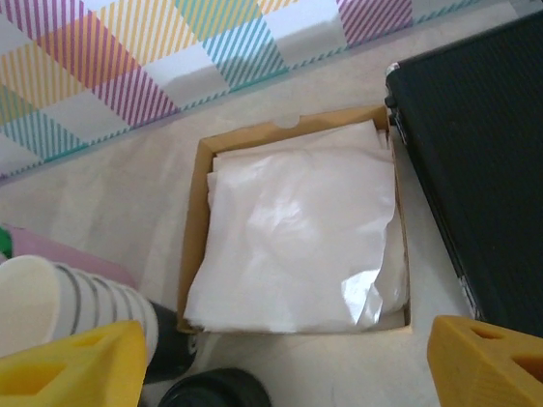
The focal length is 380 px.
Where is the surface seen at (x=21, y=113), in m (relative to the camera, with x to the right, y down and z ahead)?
(-0.361, -0.130, 0.549)

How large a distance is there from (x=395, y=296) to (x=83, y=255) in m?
0.325

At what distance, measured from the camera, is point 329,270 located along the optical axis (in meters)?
0.330

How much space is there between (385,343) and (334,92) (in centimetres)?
29.7

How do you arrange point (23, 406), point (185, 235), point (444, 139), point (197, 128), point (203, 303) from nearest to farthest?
point (23, 406) → point (444, 139) → point (203, 303) → point (185, 235) → point (197, 128)

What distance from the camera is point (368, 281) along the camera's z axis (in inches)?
11.75

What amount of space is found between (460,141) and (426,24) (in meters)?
0.246

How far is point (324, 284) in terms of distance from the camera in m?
0.328

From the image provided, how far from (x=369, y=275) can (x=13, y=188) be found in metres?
0.603

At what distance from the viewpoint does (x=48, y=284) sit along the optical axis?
10.23 inches

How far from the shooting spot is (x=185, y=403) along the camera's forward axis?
0.303 metres

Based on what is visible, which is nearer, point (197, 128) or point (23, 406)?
point (23, 406)

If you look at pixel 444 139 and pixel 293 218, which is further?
pixel 293 218

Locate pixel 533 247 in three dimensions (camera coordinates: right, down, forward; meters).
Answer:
(0.188, 0.032, 0.266)

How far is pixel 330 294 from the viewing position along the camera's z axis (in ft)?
1.054

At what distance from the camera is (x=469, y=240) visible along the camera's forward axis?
0.283 m

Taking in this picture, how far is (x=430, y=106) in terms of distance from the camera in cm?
33.9

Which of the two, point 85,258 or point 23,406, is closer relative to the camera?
point 23,406

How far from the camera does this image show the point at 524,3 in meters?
0.443

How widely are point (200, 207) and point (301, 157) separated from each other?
4.90 inches

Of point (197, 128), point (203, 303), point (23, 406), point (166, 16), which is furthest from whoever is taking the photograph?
point (197, 128)

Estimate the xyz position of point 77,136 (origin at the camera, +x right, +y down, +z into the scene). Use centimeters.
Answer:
(-30.8, -10.6, 60.5)

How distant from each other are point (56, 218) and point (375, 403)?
490mm
